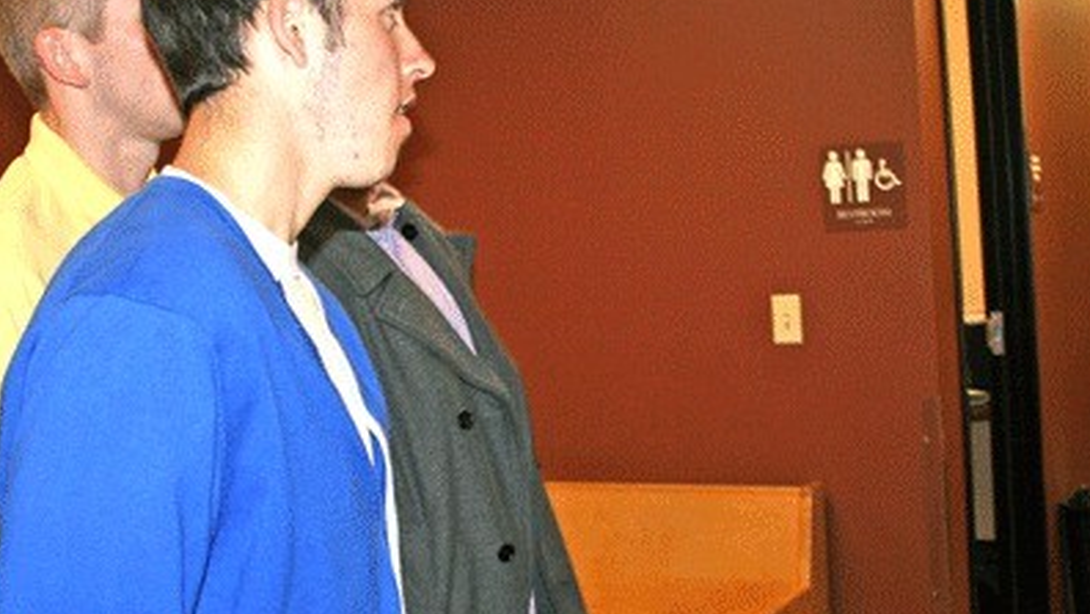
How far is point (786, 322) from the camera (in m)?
3.873
